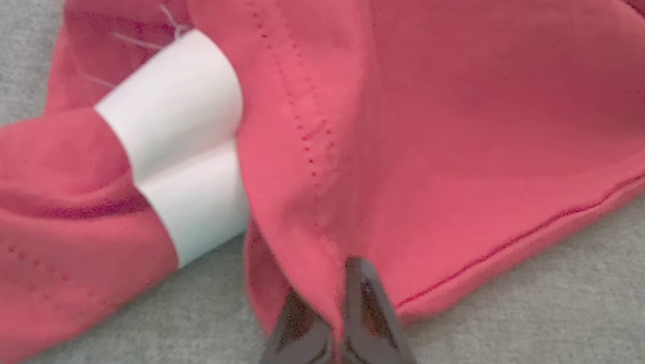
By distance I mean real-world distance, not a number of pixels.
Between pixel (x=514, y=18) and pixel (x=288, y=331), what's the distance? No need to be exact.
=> 104 mm
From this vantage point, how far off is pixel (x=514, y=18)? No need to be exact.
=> 138 mm
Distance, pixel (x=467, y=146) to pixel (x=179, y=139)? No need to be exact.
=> 84 mm
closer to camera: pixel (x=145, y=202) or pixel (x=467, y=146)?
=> pixel (x=145, y=202)
